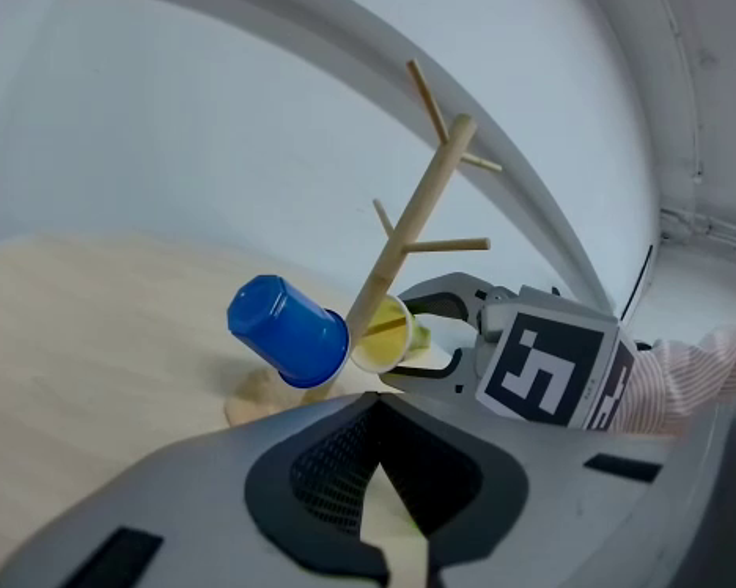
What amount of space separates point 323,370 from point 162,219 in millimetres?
742

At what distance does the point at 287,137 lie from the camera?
1.926ft

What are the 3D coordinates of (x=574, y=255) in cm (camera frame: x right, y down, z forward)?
(132.1, -21.9, 120.7)

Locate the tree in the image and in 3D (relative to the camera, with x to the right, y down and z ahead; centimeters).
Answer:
(420,222), at (4.2, -5.8, 18.3)

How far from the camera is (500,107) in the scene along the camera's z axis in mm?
580

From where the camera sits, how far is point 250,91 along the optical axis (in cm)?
49.6

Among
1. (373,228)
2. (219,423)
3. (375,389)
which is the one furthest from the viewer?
(373,228)

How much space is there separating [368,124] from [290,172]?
0.29m

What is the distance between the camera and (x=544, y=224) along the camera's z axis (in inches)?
40.58

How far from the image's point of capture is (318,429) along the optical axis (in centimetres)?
7.7

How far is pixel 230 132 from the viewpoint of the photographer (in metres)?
0.53

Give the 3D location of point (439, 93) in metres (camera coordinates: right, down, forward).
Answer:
(0.231, -0.650, 0.597)

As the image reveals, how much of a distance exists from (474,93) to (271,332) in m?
0.84

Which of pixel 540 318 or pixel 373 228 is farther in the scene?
pixel 373 228

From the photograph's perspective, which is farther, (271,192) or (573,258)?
(573,258)

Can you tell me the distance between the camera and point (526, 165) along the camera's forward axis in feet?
2.38

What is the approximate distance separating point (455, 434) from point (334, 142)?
0.77 meters

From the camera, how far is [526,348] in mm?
114
